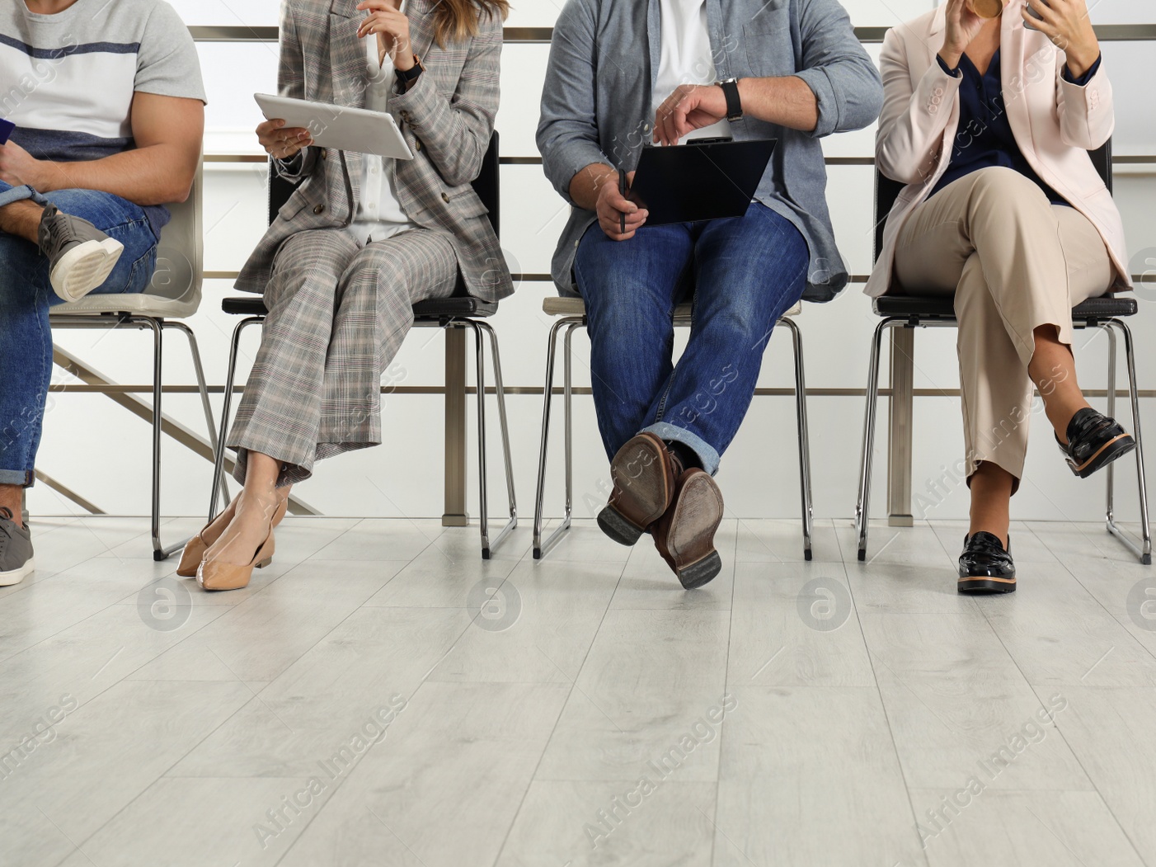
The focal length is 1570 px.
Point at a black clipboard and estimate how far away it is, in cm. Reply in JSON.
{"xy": [699, 180], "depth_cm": 260.5}
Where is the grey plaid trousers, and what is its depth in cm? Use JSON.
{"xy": [334, 343], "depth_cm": 268.9}
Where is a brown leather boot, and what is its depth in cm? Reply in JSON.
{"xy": [692, 530], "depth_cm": 249.0}
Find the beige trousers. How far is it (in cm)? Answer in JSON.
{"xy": [1002, 292], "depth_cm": 259.6}
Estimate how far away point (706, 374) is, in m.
2.588
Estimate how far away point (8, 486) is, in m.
2.672
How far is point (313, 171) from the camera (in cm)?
294.4
